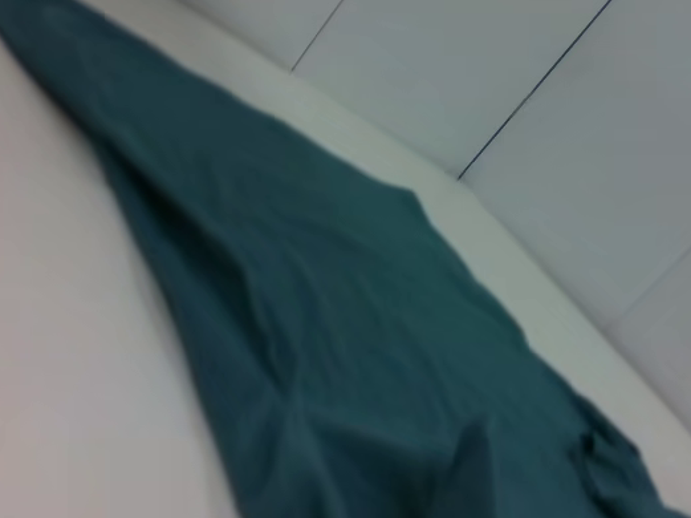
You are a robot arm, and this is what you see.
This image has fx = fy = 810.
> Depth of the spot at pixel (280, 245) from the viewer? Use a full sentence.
The range from the camera to the spot at pixel (280, 245) is 0.541 m.
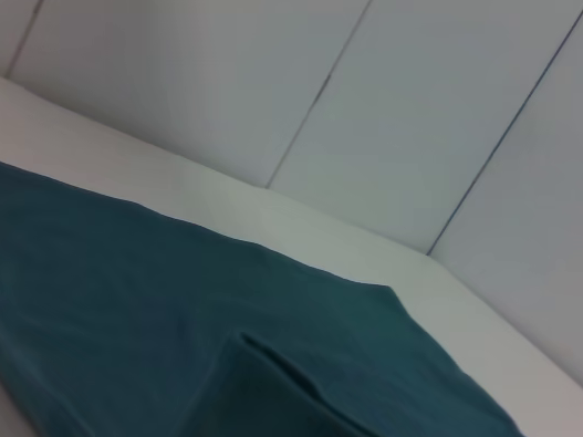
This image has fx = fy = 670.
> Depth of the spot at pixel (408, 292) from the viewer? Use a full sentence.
The range from the camera to the spot at pixel (408, 292) is 0.937 m.
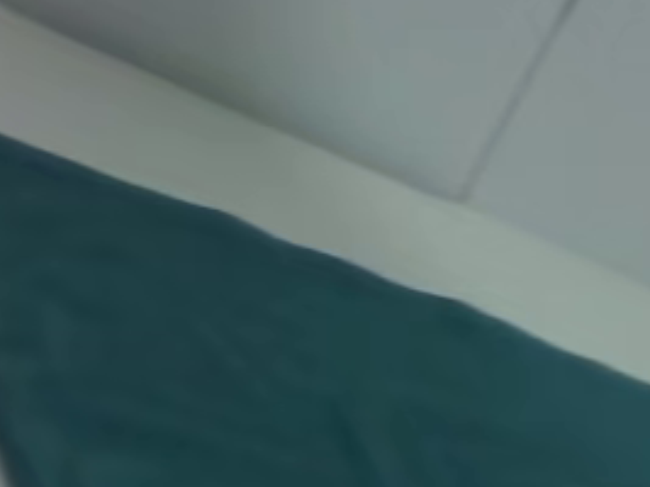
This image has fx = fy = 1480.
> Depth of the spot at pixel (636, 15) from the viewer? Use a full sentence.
The range from the camera to the spot at pixel (636, 15) is 1.106 m.
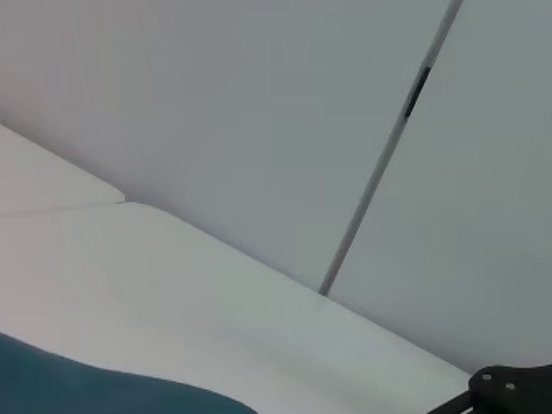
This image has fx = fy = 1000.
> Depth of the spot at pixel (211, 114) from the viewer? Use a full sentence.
The range from the camera to the spot at pixel (211, 114) is 0.862 m.
